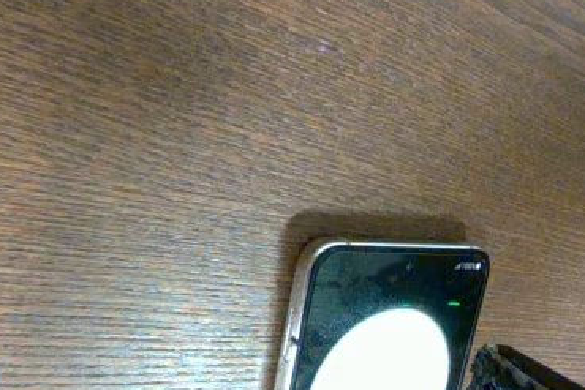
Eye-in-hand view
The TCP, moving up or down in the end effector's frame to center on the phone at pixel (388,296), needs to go 2.5 cm down.
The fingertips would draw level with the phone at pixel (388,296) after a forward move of 5.4 cm.
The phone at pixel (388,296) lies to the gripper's right.
